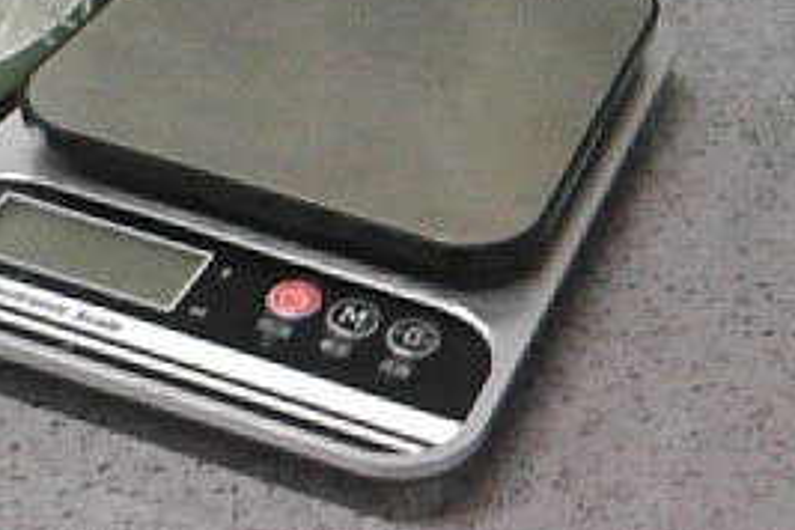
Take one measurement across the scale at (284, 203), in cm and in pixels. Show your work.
Physical span ≈ 14.1 cm
Opposite edges: (36, 74), (577, 250)
Span in pixels = sqrt((577 - 36)^2 + (250 - 74)^2) = 569 px
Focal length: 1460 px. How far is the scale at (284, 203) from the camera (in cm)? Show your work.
Depth = focal length * physical span / span in pixels = 1460 * 14.1 / 569 = 36.2 cm
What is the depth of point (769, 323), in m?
0.378
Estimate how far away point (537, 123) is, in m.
0.370
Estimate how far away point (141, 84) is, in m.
0.367
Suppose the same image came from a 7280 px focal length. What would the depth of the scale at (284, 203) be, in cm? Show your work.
Depth = focal length * physical span / span in pixels = 7280 * 14.1 / 569 = 180.4 cm
